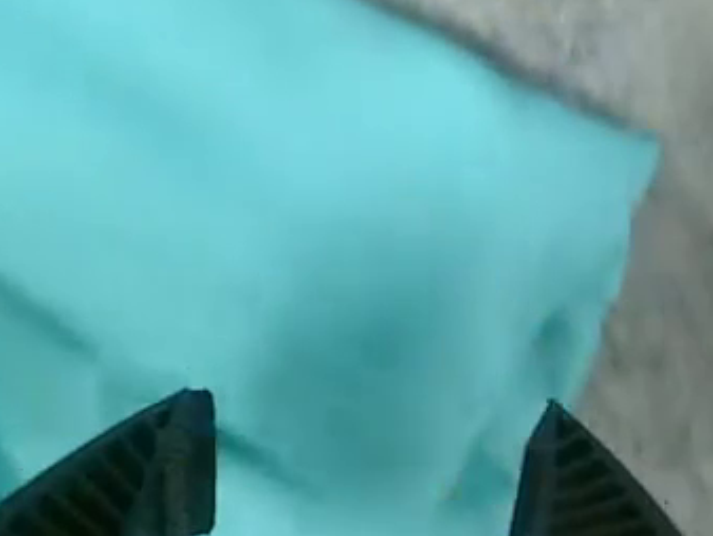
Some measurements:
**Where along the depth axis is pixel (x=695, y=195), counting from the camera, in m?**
About 0.152 metres from the camera.

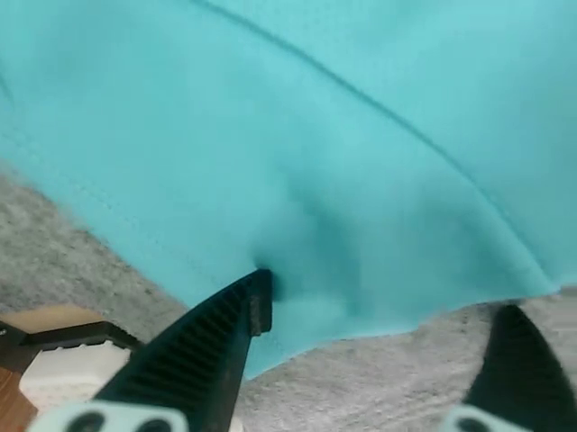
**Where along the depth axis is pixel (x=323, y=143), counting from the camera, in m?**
About 0.084 metres from the camera.

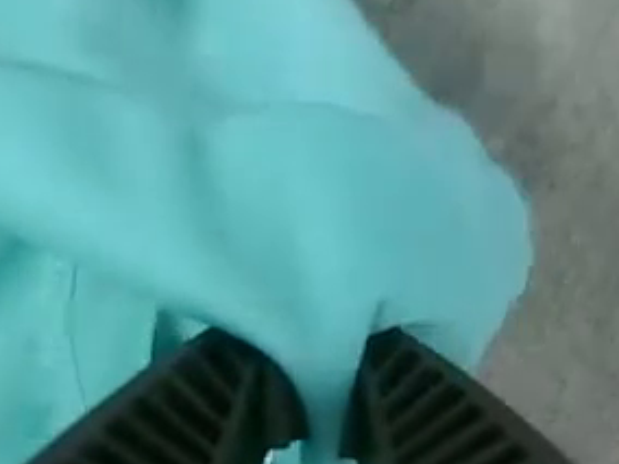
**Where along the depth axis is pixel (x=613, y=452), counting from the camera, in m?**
About 0.265 metres from the camera.

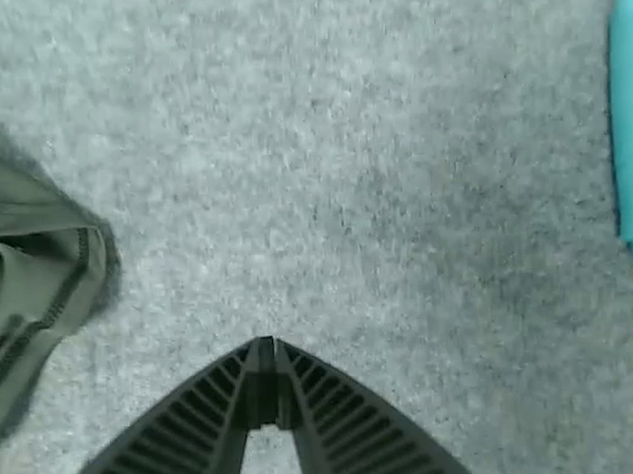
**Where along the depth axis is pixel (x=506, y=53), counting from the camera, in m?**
About 0.303 metres from the camera.

